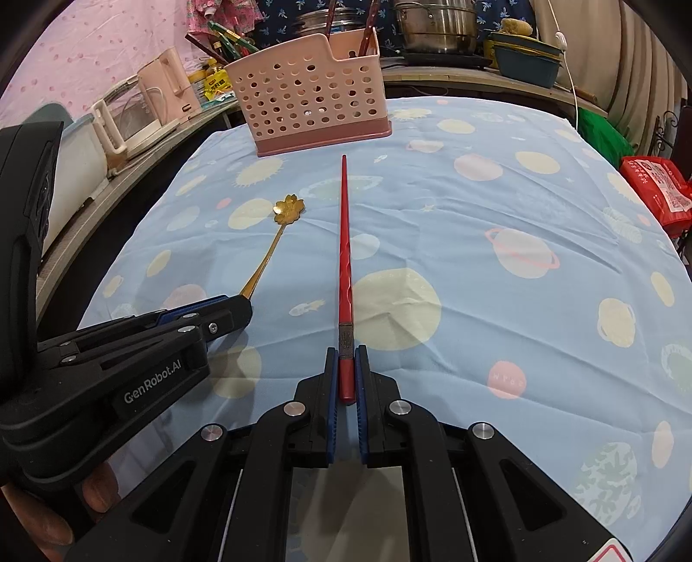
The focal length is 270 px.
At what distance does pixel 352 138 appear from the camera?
11.31 inches

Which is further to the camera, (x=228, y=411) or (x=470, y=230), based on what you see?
(x=470, y=230)

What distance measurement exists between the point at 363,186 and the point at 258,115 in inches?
7.68

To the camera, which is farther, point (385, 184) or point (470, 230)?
point (385, 184)

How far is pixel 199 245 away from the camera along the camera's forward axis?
216 millimetres

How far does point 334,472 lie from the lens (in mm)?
95

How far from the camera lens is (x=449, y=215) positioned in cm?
17.4

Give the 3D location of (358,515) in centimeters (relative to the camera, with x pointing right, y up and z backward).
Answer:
(0.4, -9.2, -8.1)

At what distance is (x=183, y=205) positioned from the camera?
28.7 centimetres

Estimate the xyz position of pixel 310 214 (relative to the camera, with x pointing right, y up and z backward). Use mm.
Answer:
(-29, 61, -205)

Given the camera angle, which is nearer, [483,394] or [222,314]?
[483,394]

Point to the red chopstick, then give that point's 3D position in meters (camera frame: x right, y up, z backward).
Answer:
(345,242), at (-0.002, 0.031, -0.171)

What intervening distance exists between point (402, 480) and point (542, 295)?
0.120 metres

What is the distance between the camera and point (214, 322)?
0.378 ft

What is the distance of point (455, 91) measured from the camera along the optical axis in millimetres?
529

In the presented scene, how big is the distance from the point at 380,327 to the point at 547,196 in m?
0.184

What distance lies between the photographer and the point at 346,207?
0.644 ft
